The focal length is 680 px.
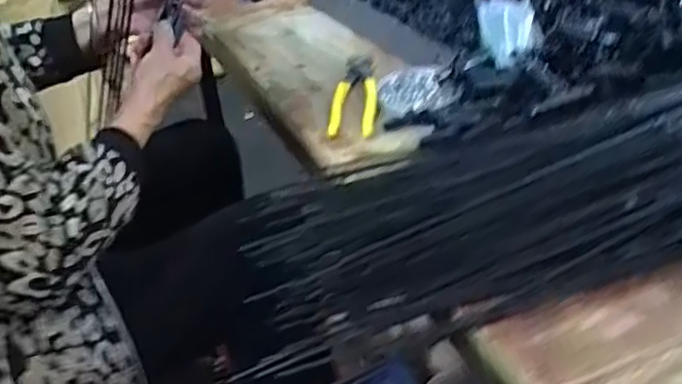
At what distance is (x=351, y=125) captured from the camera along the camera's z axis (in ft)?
2.23

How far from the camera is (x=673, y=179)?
499 millimetres

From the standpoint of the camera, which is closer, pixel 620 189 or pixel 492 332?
pixel 492 332

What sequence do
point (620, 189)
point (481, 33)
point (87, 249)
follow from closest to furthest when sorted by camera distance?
point (620, 189) → point (87, 249) → point (481, 33)

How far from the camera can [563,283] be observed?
468 millimetres

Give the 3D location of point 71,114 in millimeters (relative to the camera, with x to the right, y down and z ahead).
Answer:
(-382, -110, 967)

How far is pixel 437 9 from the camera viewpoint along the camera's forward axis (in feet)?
2.82

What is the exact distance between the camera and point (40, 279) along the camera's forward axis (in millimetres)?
570

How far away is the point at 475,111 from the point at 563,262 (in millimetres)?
223

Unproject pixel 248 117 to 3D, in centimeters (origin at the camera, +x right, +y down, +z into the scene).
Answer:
(-29.5, -23.8, 218.4)

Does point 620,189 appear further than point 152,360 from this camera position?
No

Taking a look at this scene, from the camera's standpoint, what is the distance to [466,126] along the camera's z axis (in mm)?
645

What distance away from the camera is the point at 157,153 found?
1008 millimetres

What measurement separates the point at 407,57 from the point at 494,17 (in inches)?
4.32

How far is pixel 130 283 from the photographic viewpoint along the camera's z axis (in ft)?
2.49

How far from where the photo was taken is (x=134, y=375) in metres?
0.68

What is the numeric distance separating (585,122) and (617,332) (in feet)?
0.70

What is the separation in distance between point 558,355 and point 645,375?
51mm

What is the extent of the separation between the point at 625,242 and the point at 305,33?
518 millimetres

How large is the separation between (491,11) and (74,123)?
23.64 inches

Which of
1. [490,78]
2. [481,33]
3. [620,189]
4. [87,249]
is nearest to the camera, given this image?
[620,189]

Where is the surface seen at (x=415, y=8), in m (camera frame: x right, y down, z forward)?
(0.096, -0.238, 0.883)

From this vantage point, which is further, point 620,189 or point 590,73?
point 590,73
